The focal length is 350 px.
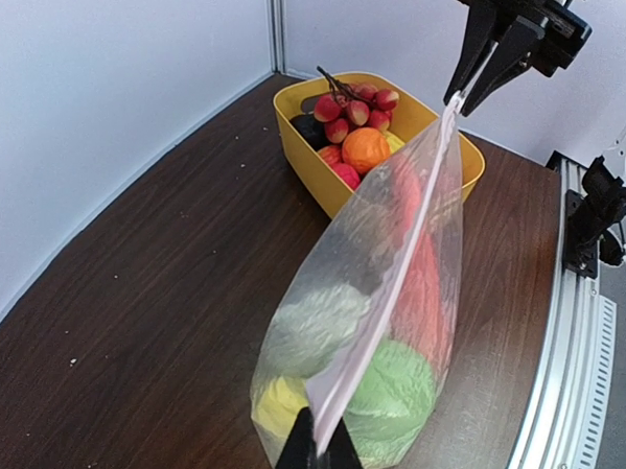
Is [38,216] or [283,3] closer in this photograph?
[38,216]

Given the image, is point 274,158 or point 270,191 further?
point 274,158

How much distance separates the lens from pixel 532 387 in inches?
13.83

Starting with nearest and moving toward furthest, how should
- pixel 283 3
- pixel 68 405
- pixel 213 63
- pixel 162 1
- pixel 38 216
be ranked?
pixel 68 405 → pixel 38 216 → pixel 162 1 → pixel 213 63 → pixel 283 3

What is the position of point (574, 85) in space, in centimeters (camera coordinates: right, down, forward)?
(50.9, -29.5, 51.4)

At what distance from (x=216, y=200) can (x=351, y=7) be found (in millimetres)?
505

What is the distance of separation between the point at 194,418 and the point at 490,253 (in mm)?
456

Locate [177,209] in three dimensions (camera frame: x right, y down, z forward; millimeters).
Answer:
(-218, -41, 535)

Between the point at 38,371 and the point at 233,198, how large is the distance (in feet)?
1.31

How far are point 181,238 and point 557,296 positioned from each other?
22.35 inches

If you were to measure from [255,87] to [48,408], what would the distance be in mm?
753

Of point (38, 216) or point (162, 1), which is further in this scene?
point (162, 1)

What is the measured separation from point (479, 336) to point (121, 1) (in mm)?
722

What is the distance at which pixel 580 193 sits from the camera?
56.1cm

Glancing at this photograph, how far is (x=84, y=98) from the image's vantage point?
17.71 inches

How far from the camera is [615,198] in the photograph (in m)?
0.38

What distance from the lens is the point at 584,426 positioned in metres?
0.31

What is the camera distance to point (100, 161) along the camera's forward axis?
1.738 ft

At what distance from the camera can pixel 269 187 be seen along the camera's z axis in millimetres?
561

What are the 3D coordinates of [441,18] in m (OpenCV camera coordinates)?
(0.251, -0.425, 0.570)

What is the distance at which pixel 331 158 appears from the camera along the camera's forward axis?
1.746 ft

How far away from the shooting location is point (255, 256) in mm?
478

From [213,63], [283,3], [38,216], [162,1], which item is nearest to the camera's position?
[38,216]
